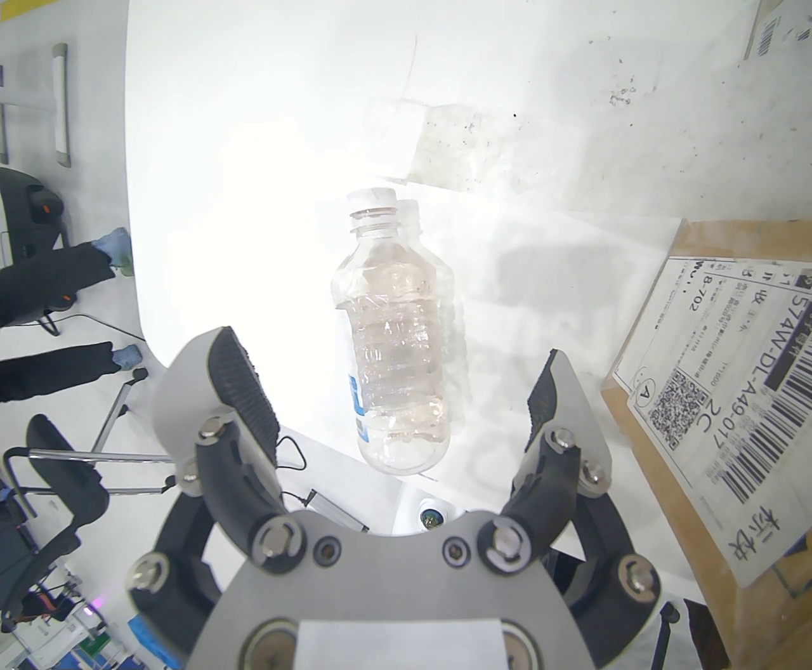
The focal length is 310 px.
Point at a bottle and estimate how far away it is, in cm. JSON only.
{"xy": [384, 287], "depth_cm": 17.0}
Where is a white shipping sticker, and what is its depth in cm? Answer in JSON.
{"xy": [714, 368], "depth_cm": 10.4}
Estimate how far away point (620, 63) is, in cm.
14.4
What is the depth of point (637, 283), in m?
0.174
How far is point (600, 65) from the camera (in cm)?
14.7
